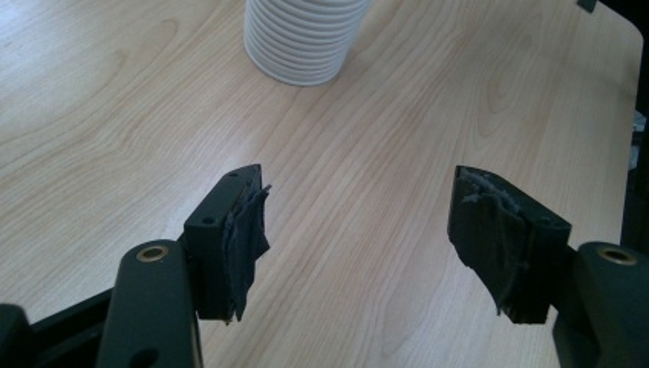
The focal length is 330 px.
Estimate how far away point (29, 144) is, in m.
0.166
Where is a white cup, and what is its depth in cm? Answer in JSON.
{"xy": [299, 31], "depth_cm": 18.7}
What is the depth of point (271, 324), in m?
0.160
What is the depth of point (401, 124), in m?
0.234
